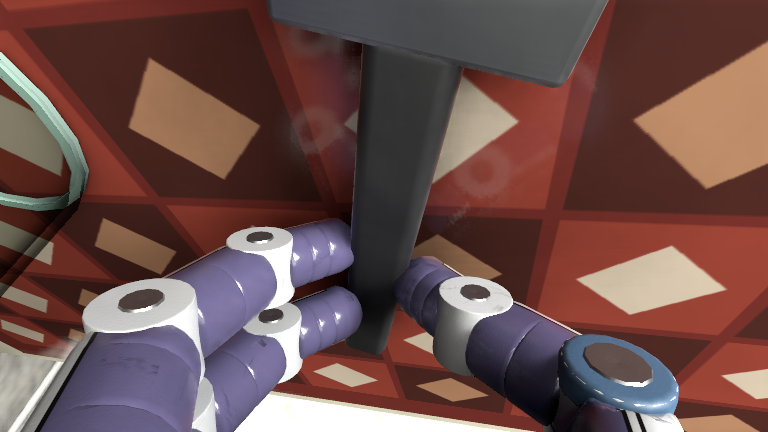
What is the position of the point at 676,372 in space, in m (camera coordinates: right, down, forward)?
(0.117, 0.063, 0.164)

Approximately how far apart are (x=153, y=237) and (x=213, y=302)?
0.319ft

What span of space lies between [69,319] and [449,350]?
27.0 cm

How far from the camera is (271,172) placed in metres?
0.117

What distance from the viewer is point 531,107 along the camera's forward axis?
8.6 cm

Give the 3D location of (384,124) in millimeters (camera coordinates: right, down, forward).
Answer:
(0, -17, 77)

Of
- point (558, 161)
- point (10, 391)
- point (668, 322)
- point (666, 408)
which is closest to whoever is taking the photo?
point (666, 408)

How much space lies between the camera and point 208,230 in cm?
14.7

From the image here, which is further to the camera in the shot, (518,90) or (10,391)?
(10,391)

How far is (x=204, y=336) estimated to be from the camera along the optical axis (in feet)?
0.256

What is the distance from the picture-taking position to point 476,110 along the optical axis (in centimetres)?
8.9

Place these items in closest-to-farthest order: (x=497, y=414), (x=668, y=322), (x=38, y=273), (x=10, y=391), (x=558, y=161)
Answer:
(x=558, y=161) < (x=668, y=322) < (x=38, y=273) < (x=497, y=414) < (x=10, y=391)

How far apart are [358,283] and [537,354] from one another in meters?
0.059

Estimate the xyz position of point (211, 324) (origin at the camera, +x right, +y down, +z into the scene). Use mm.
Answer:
(-33, 21, 79)

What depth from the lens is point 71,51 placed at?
97mm

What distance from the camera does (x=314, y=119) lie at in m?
0.100

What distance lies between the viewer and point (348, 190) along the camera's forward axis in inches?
4.61

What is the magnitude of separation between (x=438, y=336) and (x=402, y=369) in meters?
0.125

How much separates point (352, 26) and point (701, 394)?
20.8cm

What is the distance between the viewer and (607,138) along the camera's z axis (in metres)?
0.089

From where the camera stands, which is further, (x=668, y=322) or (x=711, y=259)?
(x=668, y=322)

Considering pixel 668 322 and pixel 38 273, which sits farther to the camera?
pixel 38 273

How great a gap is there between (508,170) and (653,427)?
0.192 feet
